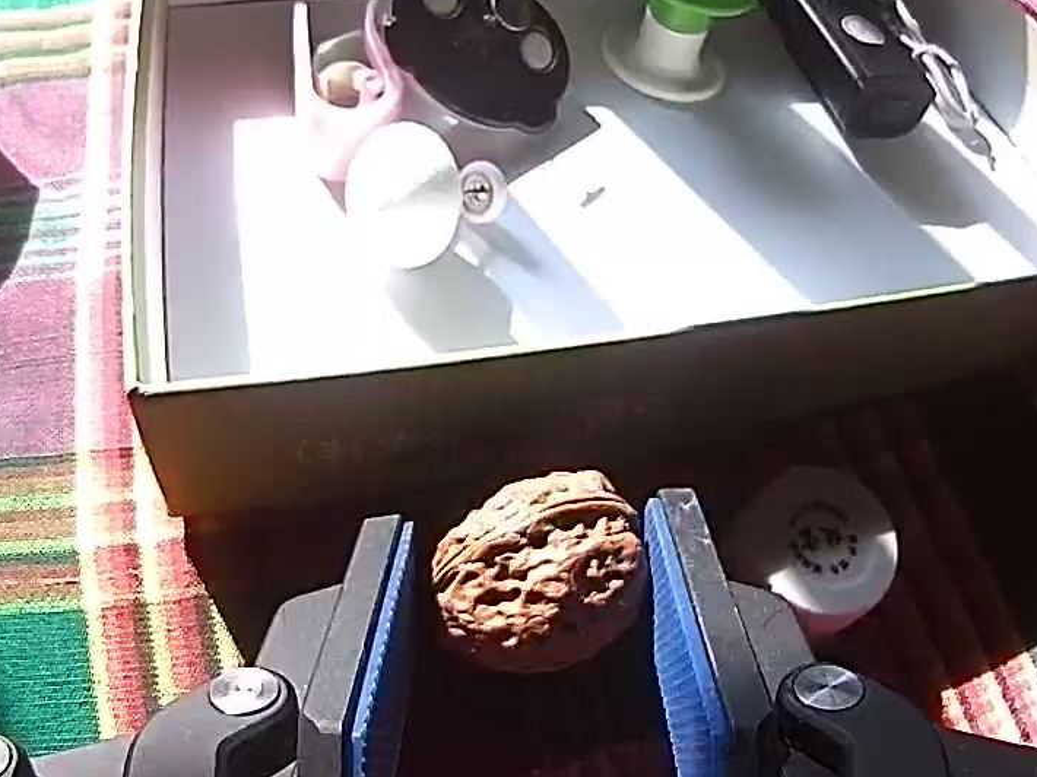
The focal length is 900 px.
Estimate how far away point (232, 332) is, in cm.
15.7
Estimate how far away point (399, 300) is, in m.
0.169
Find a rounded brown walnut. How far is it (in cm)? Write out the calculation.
Pixel: (542, 576)
Edge pixels: (520, 481), (558, 669)
Apparent size = √((558 − 520)² + (669 − 481)²) = 192 px
Actual size ≈ 2.5 cm
Distance = focal length × actual size / apparent size = 900 × 2.5 / 192 = 11.7 cm
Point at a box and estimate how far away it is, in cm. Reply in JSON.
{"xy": [688, 273], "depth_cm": 18.7}
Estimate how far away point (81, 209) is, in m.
0.171
